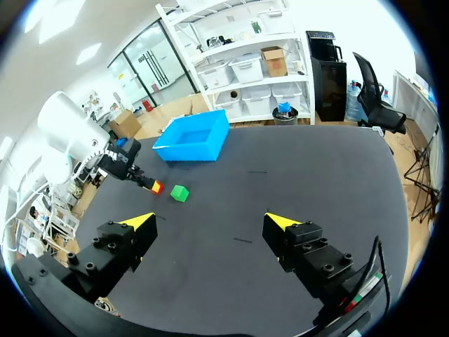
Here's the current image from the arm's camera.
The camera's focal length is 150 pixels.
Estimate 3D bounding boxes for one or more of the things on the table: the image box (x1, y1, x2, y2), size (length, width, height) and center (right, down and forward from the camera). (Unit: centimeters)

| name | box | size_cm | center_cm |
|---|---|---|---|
| green cube | [170, 185, 189, 202] | [4.0, 3.1, 2.7] | [-10.9, 6.8, 35.9] |

